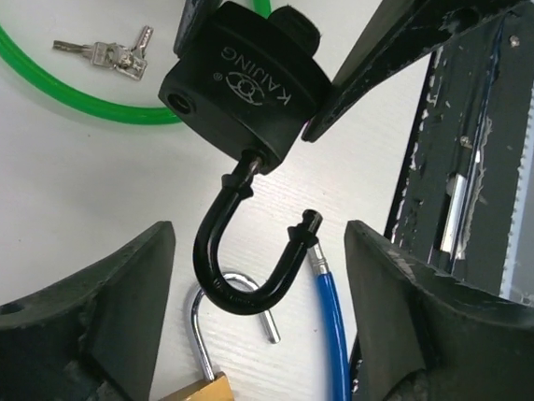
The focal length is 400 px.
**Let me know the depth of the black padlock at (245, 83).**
14.7 centimeters.

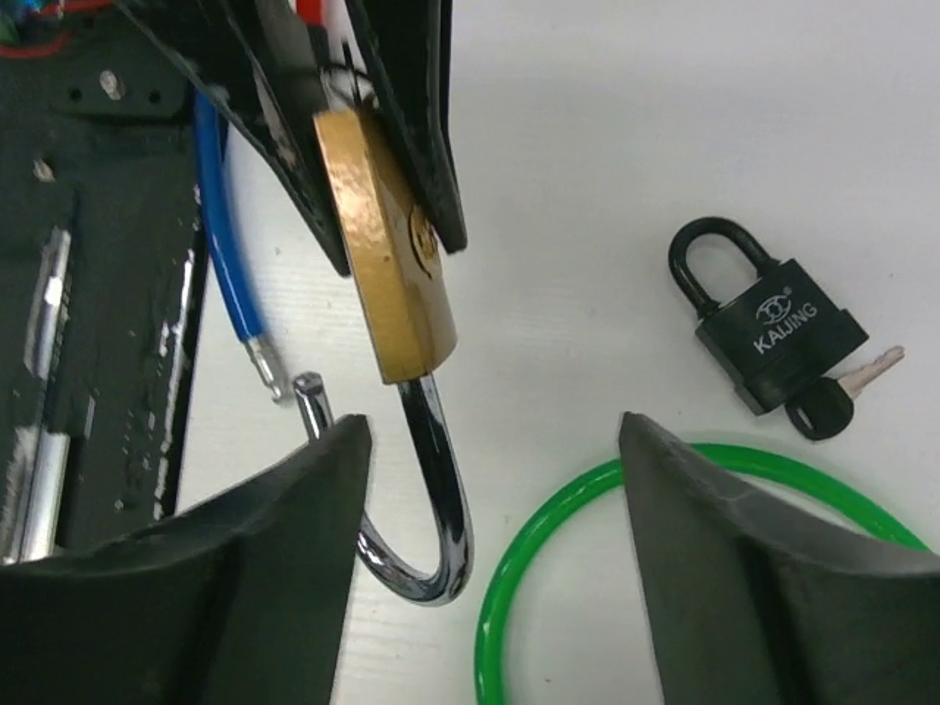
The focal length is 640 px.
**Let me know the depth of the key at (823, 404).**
28.1 centimeters.

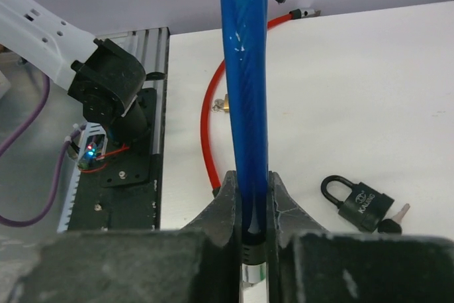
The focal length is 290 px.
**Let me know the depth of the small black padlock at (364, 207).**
35.2 centimeters.

